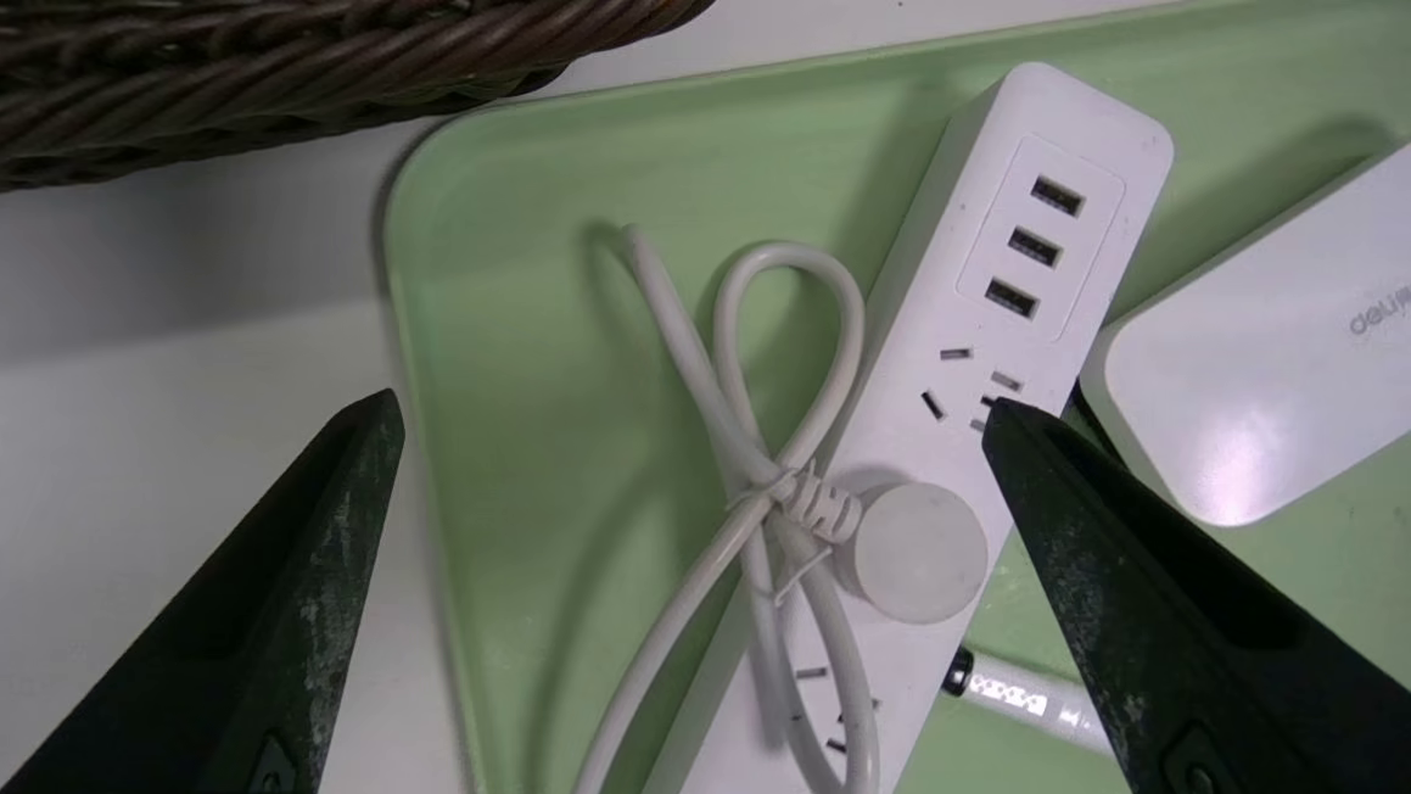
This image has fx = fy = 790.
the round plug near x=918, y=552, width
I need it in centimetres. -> About 3.0 cm.
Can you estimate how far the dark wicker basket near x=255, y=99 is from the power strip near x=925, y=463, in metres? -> About 0.157 m.
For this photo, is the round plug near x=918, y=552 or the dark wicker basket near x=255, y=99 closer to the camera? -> The dark wicker basket.
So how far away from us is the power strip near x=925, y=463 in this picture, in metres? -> About 0.188 m.
